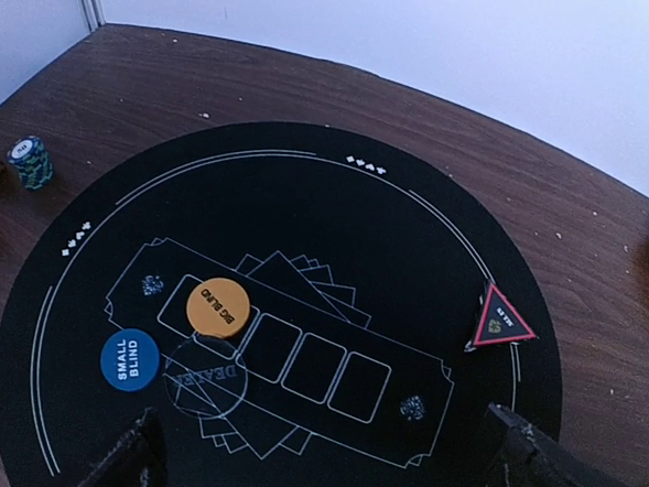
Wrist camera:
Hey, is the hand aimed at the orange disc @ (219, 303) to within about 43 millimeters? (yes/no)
no

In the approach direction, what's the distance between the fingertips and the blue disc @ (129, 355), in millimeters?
Still 125 millimeters.

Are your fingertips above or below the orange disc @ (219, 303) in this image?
In the image, the fingertips are below the orange disc @ (219, 303).

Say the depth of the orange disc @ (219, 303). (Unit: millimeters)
The orange disc @ (219, 303) sits about 273 millimeters away.

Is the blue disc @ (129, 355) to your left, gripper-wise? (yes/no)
yes

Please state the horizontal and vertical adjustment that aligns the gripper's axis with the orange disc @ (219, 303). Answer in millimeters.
To center the orange disc @ (219, 303) on the tool axis, the gripper moves 78 millimeters to the left and 68 millimeters down.

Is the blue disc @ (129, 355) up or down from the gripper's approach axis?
To aim directly at the blue disc @ (129, 355), the end effector must shift, in its own frame, down.

